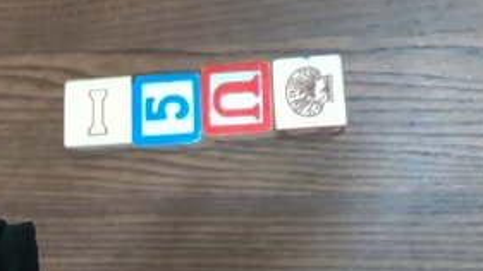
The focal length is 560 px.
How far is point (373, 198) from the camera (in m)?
0.25
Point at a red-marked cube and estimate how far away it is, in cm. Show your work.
Position in the image: (236, 81)
Opposite edges: (235, 64), (239, 135)
Span in pixels = √((239 - 235)² + (135 - 64)²) = 71 px
True span ≈ 3.0 cm
Distance from the camera = focal length × true span / span in pixels = 560 × 3.0 / 71 = 23.7 cm
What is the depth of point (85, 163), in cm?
26.5
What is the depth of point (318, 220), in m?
0.25
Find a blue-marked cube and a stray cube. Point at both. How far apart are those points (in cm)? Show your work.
Blue-marked cube: pixel (167, 115), depth ≈ 23.6 cm
Stray cube: pixel (308, 78), depth ≈ 23.4 cm
Gap across the image ≈ 6.1 cm
Depth gap = 23.6 - 23.4 = 0.2 cm
Straight-line distance = √(gap across the image² + depth gap²) = √(6.1² + 0.2²) = 6.1 cm
